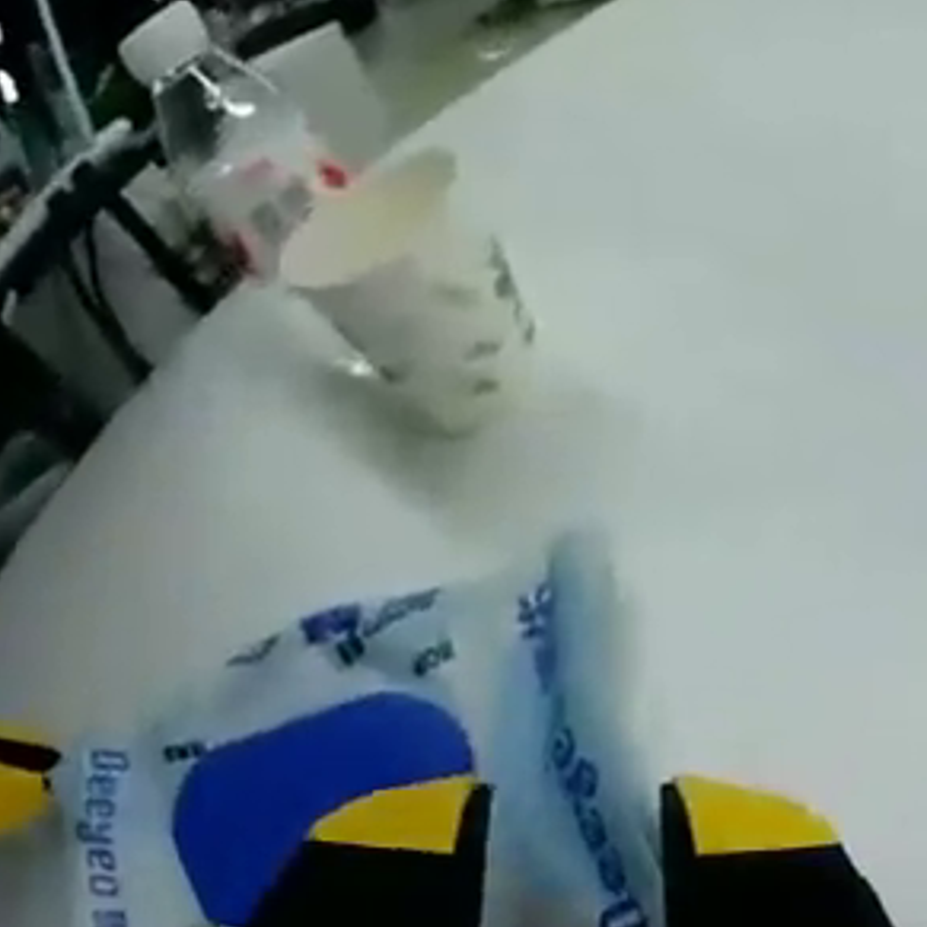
the paper cup at pixel (415, 288) camera depth: 0.18 m.
camera-to-bag at pixel (485, 680) distance: 0.16 m.
width of the paper cup at pixel (415, 288) in scene: 0.05 m.
